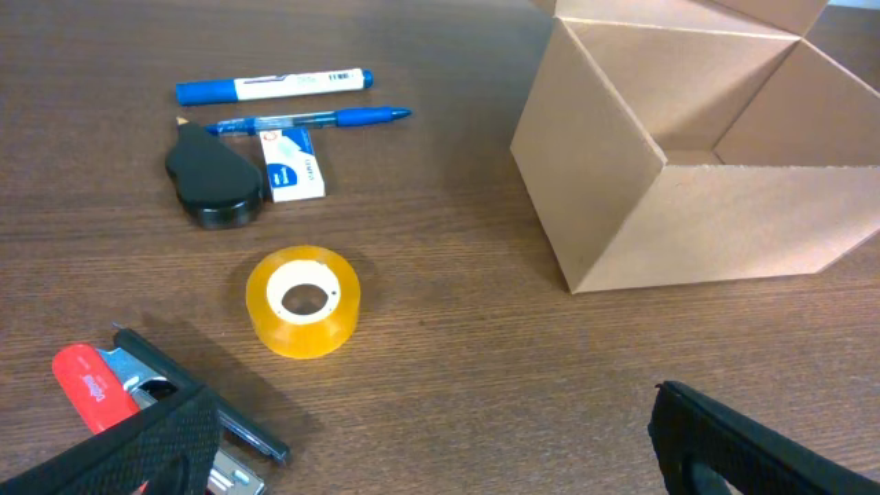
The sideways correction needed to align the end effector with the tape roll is 6.3 cm left.
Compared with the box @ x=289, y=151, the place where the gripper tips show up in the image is lower.
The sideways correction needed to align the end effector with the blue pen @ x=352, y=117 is 6.3 cm left.
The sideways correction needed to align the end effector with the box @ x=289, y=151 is 9.4 cm left.
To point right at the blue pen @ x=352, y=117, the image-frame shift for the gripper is up.
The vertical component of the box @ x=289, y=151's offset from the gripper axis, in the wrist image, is 0.4 cm up.
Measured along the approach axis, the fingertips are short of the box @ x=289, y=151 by 20.5 cm.
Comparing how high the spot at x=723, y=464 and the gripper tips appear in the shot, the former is lower.
